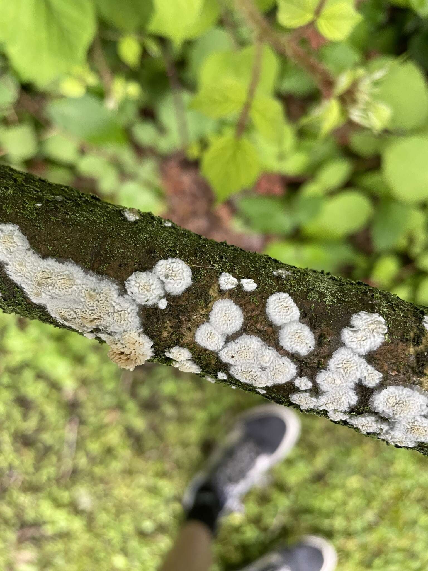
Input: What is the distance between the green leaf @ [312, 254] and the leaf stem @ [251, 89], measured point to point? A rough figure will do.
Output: 27 centimetres.
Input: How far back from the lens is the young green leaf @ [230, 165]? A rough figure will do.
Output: 47 centimetres.
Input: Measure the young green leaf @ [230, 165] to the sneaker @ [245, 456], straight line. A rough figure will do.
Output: 55 centimetres.
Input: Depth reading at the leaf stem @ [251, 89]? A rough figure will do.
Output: 43 centimetres.
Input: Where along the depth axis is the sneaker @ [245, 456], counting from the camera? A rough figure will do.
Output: 83 centimetres.
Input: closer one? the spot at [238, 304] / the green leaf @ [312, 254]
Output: The spot at [238, 304].
